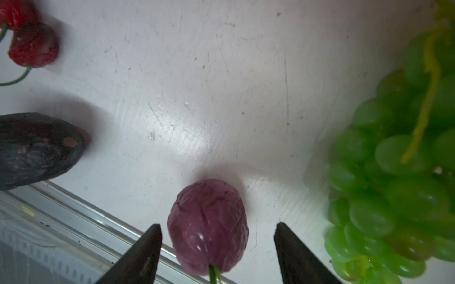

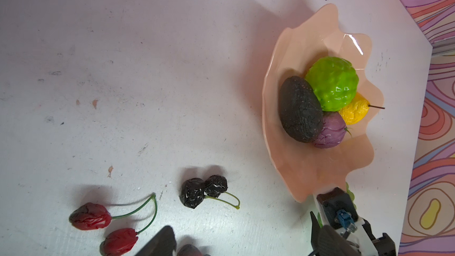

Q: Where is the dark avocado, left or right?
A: Right.
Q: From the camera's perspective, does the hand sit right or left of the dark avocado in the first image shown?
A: Right.
